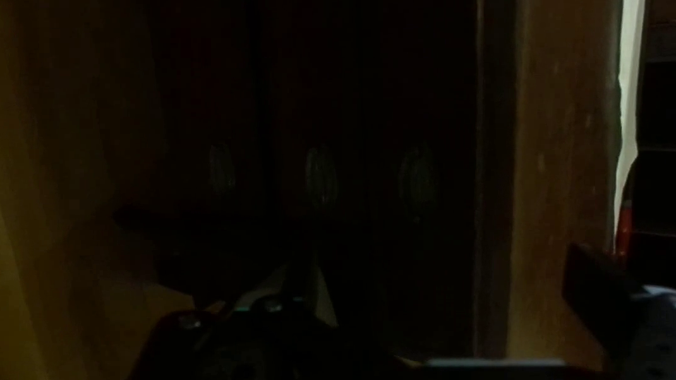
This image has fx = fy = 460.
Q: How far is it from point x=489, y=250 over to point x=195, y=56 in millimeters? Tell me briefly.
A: About 623 millimeters apart.
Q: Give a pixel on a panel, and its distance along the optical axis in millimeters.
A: x=555, y=156, 211 millimeters
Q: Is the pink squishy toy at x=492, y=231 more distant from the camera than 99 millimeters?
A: I don't see any pink squishy toy in this image.
